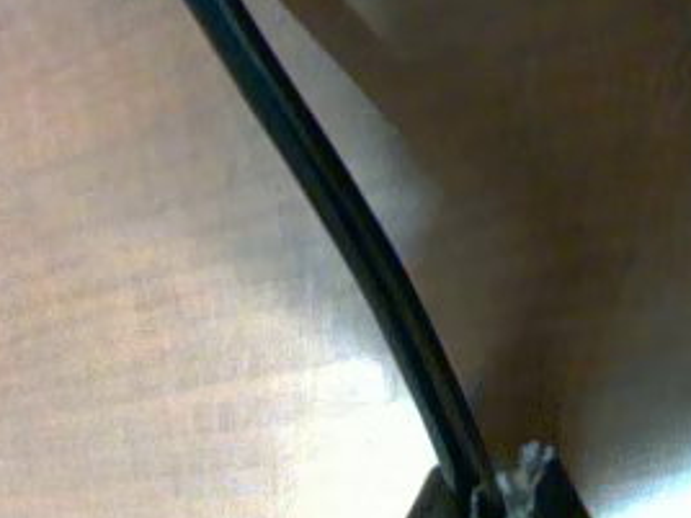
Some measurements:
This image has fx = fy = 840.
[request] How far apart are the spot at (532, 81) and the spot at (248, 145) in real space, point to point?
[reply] approximately 3.1 centimeters
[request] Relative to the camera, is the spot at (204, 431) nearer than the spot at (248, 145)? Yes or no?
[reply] no
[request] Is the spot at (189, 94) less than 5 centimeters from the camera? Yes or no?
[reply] no
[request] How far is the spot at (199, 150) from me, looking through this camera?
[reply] approximately 9.1 centimeters
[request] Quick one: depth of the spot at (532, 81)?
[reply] approximately 7.3 centimeters
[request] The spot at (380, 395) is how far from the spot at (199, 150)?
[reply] approximately 3.4 centimeters
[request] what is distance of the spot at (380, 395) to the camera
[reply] approximately 9.7 centimeters
